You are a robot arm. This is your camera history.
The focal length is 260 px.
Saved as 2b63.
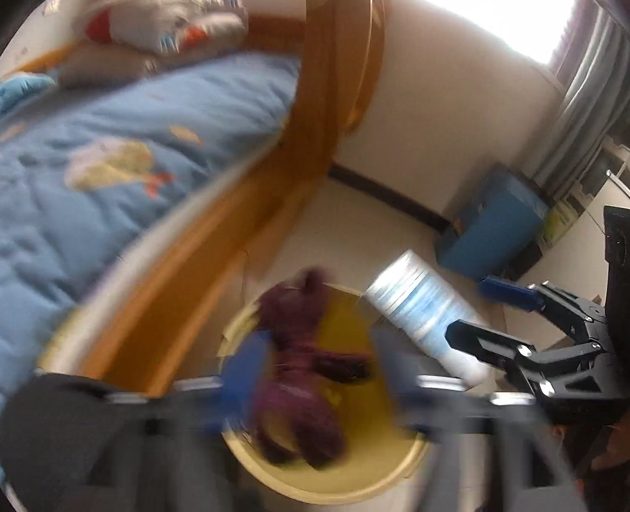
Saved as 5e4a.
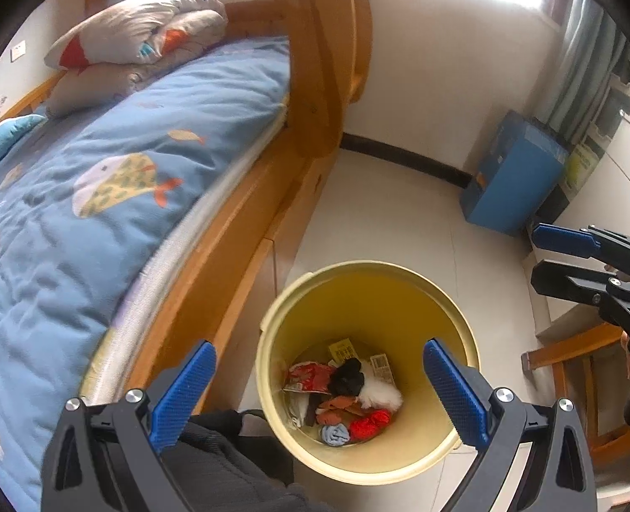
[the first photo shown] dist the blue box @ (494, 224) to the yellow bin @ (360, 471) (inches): 33.9
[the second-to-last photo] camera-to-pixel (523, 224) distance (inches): 27.7
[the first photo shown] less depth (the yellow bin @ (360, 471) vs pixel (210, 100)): yellow bin @ (360, 471)
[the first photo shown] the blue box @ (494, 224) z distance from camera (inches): 29.5
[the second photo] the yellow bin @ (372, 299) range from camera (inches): 15.9
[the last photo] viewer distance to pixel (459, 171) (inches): 37.1
